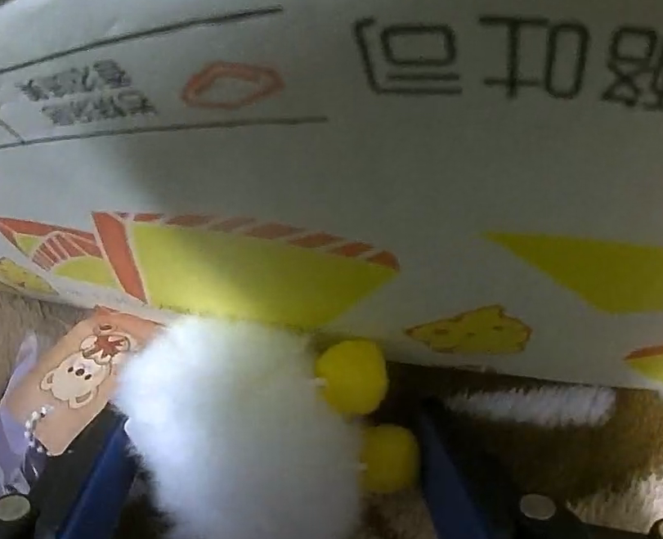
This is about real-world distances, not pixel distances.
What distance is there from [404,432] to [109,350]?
0.261 feet

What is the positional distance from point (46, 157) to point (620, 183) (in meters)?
0.069

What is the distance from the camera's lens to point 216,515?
80 mm

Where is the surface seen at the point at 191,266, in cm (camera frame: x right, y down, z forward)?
(-2.5, -0.1, 8.7)

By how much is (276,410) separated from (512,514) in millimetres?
46

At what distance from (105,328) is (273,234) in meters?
0.088

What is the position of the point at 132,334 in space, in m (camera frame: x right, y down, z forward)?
(-0.055, 0.018, 0.131)

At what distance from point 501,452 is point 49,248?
0.375ft

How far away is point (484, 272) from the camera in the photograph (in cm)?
6.7

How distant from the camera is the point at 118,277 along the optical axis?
103 mm

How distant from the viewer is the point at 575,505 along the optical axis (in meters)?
0.100

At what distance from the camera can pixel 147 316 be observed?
13.1 centimetres

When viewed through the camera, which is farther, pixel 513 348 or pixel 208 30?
pixel 513 348

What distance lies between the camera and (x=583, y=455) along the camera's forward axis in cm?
10.6

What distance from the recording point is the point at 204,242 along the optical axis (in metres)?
0.076

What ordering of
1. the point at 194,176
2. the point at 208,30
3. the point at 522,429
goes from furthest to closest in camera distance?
the point at 522,429 > the point at 194,176 > the point at 208,30

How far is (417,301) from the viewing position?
0.268 ft

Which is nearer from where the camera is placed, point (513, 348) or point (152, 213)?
point (152, 213)

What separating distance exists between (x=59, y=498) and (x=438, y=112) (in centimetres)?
8.2

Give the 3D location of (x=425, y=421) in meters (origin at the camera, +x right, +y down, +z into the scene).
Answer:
(0.021, 0.032, 0.104)

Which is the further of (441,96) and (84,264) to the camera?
(84,264)

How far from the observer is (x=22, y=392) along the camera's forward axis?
4.71 inches

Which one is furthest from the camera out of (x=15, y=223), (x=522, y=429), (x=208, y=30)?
(x=522, y=429)
